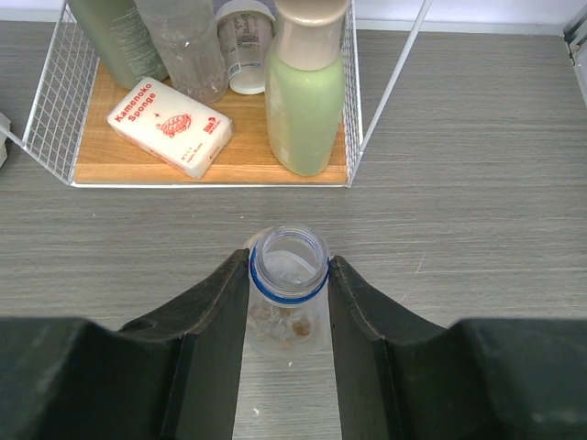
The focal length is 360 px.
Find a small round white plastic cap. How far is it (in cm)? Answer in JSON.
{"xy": [308, 23], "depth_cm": 21.9}
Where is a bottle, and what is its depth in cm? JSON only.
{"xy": [304, 68], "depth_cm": 25.4}
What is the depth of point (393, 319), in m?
0.081
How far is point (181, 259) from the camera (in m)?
0.359
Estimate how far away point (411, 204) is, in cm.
38.9
